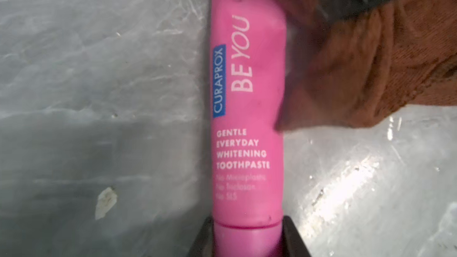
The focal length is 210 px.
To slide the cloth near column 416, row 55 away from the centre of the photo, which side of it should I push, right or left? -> left
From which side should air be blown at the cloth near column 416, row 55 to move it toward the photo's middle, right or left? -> right
